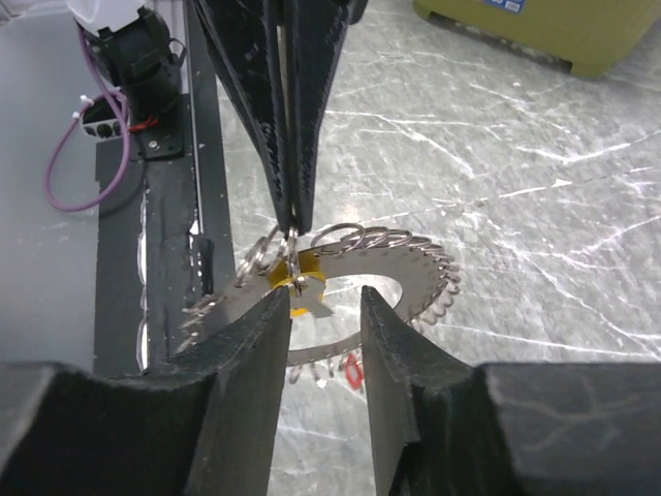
(1) Is the spot at pixel (433,213) nearer to the point the photo was taken from than the spot at pixel (499,353)?
Solution: no
(2) Which is at less depth: the spot at pixel (275,27) or the spot at pixel (636,138)?
Solution: the spot at pixel (275,27)
(3) How far back from the lens is the spot at pixel (406,220)?
Solution: 48.9 cm
(4) The spot at pixel (200,140) nearer to the lens than the spot at pixel (573,309)?
Solution: no
(5) Between the spot at pixel (200,140) and the spot at pixel (406,220), what's the distance?
Solution: 30.0 cm
